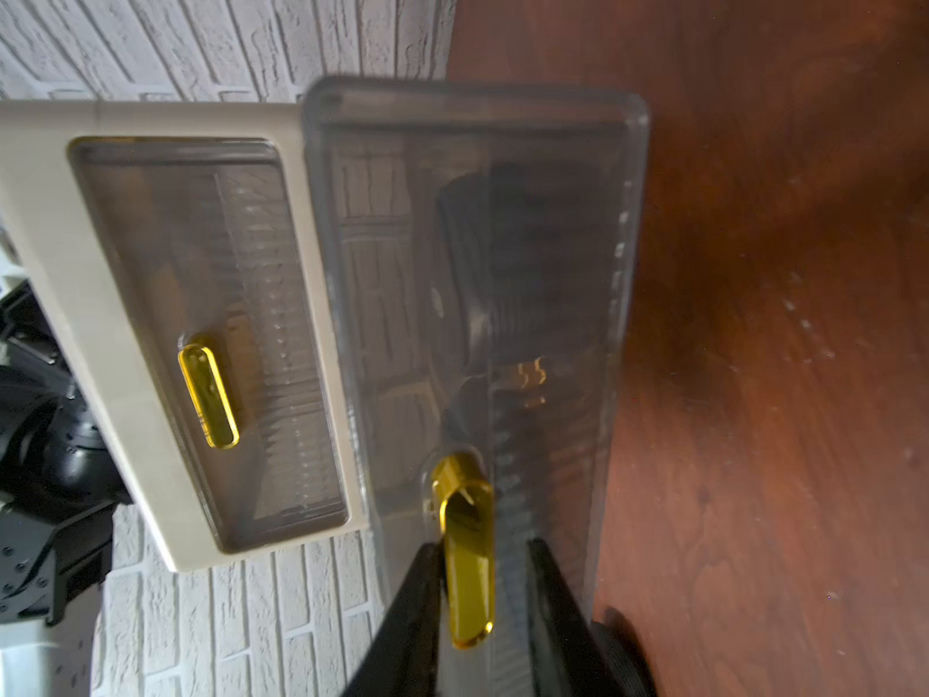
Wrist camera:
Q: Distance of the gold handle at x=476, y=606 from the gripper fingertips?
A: approximately 0.009 m
